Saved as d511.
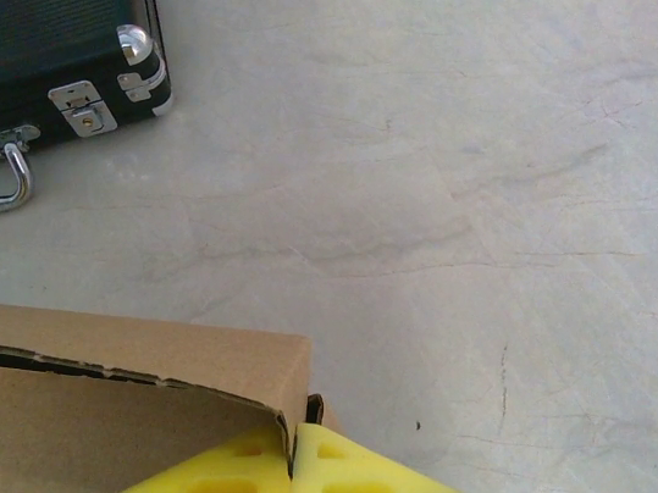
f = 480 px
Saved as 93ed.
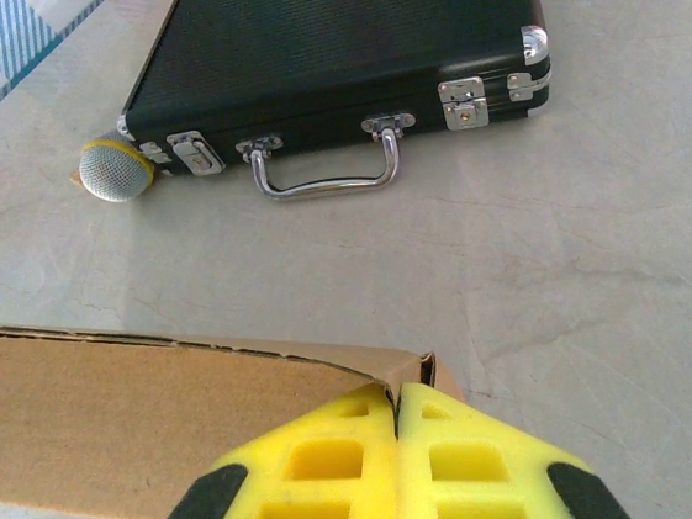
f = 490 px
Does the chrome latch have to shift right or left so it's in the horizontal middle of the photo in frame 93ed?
Left.
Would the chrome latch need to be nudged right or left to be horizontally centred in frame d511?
Right.
